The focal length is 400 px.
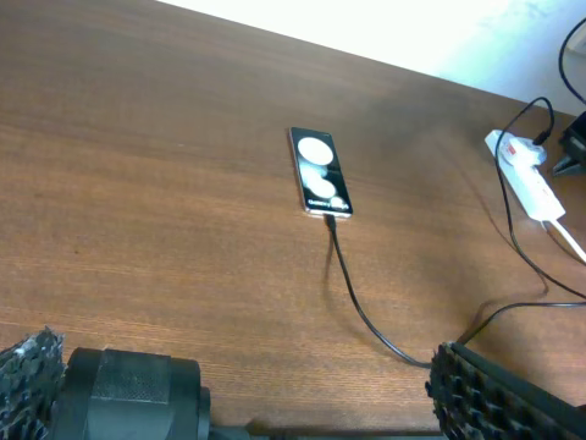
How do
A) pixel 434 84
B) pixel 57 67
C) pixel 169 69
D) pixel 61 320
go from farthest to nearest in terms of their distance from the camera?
pixel 434 84, pixel 169 69, pixel 57 67, pixel 61 320

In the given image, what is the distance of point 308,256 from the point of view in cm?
48.5

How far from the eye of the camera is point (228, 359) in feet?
1.222

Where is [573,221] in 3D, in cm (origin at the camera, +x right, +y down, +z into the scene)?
(50.1, 0.3, 76.0)

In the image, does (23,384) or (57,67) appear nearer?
(23,384)

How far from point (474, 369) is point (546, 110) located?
117.0cm

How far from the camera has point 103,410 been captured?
17.3 cm

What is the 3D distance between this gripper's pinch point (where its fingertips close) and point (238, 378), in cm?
29.7

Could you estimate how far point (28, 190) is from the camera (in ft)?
1.303

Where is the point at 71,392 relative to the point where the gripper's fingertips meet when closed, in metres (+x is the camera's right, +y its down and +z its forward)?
(-0.091, 0.045, 0.076)

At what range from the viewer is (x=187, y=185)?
0.482 meters

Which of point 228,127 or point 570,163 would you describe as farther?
point 570,163

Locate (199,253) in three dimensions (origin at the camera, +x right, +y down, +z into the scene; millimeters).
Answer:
(-104, 37, 430)

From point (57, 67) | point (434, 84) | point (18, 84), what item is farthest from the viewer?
point (434, 84)

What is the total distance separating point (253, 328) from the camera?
0.402 m

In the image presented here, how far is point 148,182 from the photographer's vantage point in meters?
0.462

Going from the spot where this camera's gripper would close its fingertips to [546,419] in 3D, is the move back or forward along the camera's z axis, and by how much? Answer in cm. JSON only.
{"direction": "back", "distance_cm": 2.8}

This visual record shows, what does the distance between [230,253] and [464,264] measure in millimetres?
339

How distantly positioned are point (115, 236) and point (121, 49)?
0.356 meters

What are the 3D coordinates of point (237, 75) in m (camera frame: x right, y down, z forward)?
(-0.096, -0.245, 0.667)

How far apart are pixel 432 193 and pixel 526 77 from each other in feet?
1.783

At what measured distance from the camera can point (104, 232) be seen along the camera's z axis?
40.2 cm

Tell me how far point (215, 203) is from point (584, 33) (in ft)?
2.969

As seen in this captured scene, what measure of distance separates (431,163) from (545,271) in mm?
240

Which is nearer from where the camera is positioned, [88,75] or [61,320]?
[61,320]

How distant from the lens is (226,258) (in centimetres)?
43.9

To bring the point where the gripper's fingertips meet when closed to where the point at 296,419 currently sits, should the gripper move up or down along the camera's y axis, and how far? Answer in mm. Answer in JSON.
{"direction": "down", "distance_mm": 149}
